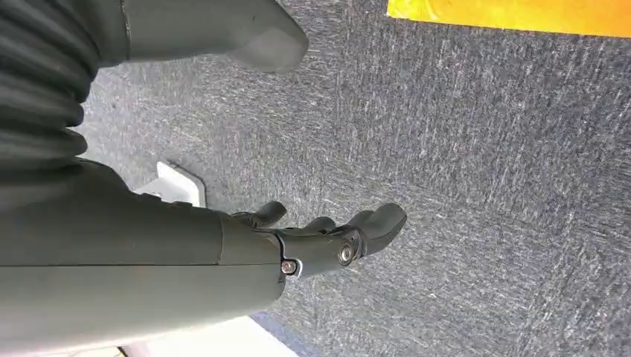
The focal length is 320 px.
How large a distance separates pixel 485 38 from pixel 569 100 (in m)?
0.148

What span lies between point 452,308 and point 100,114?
5.409 ft

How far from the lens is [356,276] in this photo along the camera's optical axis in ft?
2.695

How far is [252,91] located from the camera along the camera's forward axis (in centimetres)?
83.2

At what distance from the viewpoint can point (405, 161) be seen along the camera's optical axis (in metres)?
0.635

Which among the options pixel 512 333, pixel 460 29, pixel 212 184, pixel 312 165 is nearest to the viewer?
pixel 460 29

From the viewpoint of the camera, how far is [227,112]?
3.041 ft

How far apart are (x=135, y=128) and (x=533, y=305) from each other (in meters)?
1.436

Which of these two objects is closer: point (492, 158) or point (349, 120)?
point (492, 158)

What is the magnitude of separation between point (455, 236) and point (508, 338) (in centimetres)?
23.1

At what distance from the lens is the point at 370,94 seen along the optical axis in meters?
0.633

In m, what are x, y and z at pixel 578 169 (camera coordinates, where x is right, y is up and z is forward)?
(0.388, 0.016, 0.471)

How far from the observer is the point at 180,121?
1.097m

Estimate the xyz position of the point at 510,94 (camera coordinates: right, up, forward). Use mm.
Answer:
(298, 133, 490)

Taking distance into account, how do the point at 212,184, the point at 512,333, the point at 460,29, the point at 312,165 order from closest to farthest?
the point at 460,29
the point at 512,333
the point at 312,165
the point at 212,184

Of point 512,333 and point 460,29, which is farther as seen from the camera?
point 512,333

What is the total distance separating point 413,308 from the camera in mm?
746

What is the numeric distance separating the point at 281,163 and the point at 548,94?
0.586 metres

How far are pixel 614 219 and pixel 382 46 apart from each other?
453 mm

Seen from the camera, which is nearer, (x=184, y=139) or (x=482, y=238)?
(x=482, y=238)

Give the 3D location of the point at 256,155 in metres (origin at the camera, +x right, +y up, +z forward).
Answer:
(-0.168, 0.072, 0.907)

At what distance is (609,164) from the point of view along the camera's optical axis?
0.449 metres

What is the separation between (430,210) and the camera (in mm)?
637
